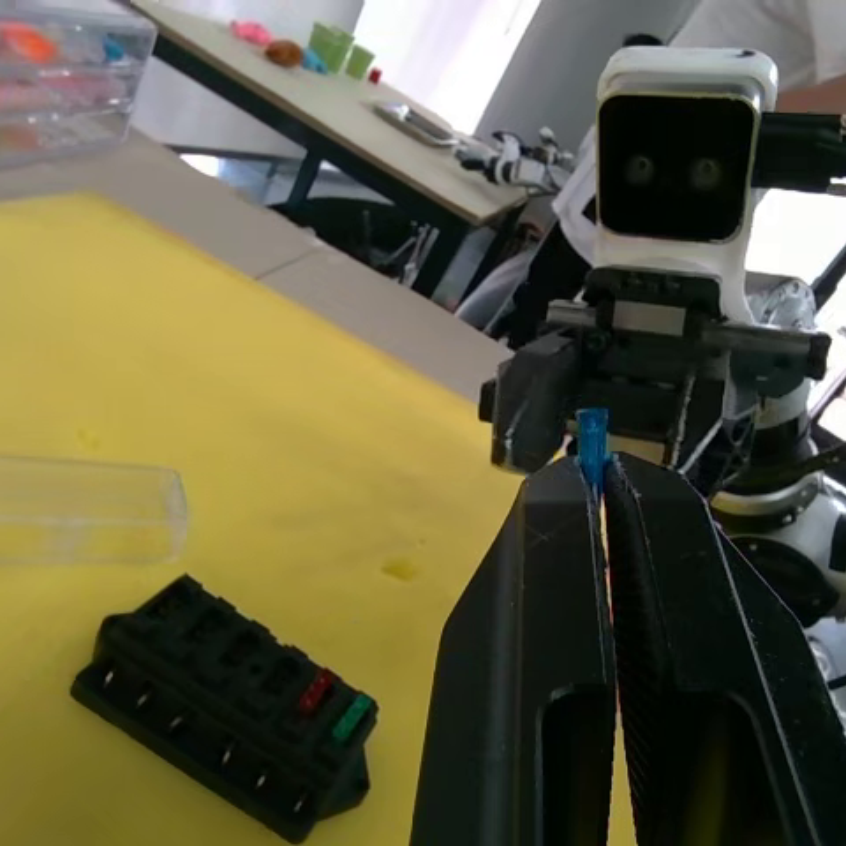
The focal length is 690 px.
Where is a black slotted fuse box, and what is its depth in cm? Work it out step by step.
Position in the image: (228, 704)
Endpoints: (104, 619), (365, 793)
Apparent span = √((365 - 104)² + (793 - 619)²) = 314 px
True span ≈ 10.5 cm
Depth = focal length · true span / apparent span = 690 · 10.5 / 314 = 23.1 cm
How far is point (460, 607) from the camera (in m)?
0.070
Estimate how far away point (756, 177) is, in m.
0.192
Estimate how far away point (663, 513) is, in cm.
7.4
